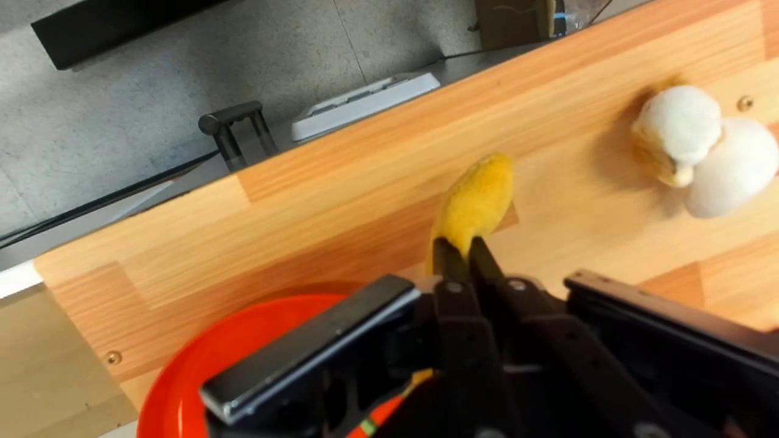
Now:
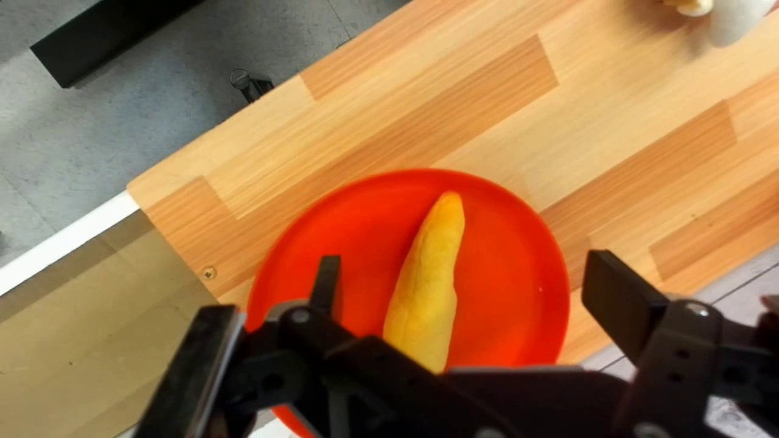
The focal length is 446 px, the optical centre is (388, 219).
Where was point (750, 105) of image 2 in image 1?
[724, 270]
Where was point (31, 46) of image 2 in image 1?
[33, 22]
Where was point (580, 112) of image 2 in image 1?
[539, 252]
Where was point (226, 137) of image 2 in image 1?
[148, 226]
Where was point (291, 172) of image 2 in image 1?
[215, 271]
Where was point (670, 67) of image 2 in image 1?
[643, 221]
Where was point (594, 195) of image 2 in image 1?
hidden
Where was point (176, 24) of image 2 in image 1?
[184, 23]
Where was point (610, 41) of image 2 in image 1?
[582, 186]
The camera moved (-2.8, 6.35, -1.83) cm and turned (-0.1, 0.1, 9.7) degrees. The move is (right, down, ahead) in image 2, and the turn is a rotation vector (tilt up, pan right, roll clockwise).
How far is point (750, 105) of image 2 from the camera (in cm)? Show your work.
Same point in image 1: (724, 270)
Lens distortion: small
With the camera's turn undone = (724, 270) rotated by (0.1, -0.1, -9.7) degrees = (726, 212)
Parallax in y = 212 - 105 = 107 px
Pixels from centre = 212 - 219 = -7 px
Depth = (focal length × move down - pixels from centre × move ahead) / parallax = (446 × 6.35 - (-7) × (-1.83)) / 107 = (2832.1 - 12.81) / 107 = 2819.29 / 107 = 26.3 cm
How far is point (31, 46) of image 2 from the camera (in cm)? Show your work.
Same point in image 1: (33, 22)
Lens distortion: small
With the camera's turn undone = (33, 22) rotated by (0.1, -0.1, -9.7) degrees = (3, 84)
Parallax in y = 84 - 46 = 38 px
Pixels from centre = 84 - 219 = -135 px
Depth = (focal length × move down - pixels from centre × move ahead) / parallax = (446 × 6.35 - (-135) × (-1.83)) / 38 = (2832.1 - 247.05) / 38 = 2585.05 / 38 = 68.0 cm
